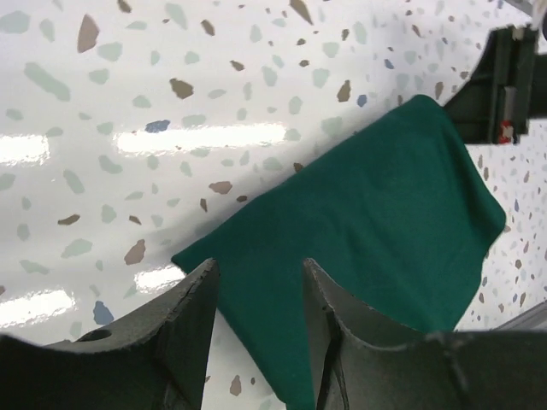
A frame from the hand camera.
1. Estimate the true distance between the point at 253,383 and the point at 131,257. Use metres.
0.174
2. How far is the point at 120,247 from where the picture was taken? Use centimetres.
26.1
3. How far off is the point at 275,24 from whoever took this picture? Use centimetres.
31.0
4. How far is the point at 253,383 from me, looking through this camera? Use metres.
0.327
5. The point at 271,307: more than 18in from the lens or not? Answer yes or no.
No
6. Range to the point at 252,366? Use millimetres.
326
